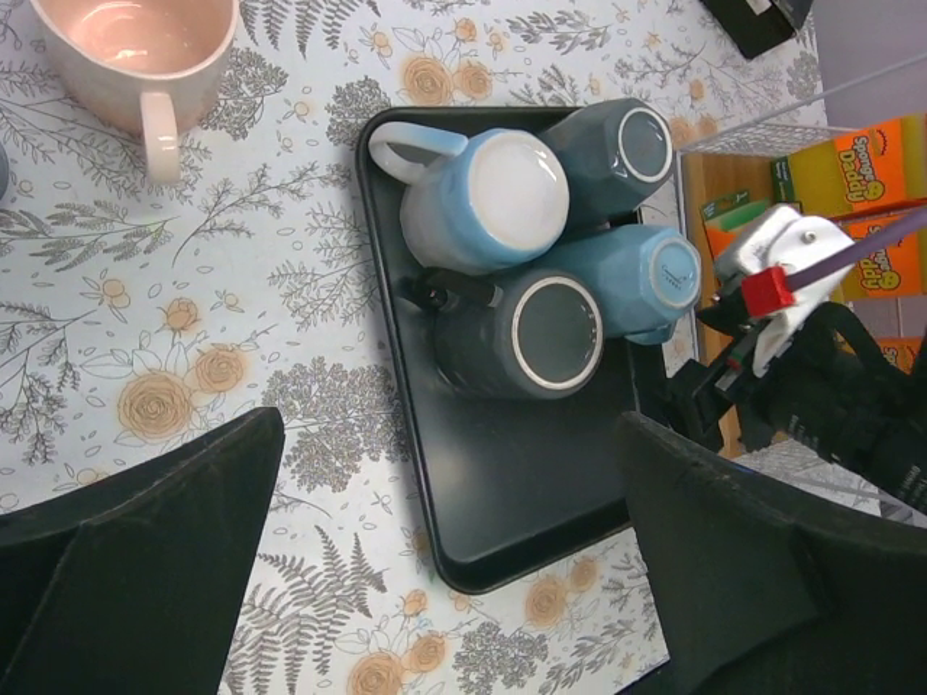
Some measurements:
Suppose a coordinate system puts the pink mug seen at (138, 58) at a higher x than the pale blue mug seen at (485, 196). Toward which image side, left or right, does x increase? Left
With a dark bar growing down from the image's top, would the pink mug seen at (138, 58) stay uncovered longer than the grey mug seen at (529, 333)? No
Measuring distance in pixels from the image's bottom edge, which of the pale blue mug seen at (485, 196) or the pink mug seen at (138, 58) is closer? The pale blue mug
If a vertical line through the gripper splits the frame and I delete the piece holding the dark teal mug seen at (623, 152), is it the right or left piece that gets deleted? Right
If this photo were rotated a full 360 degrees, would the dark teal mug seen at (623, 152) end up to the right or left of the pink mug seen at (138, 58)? Right
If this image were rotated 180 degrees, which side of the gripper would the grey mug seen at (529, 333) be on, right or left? Left
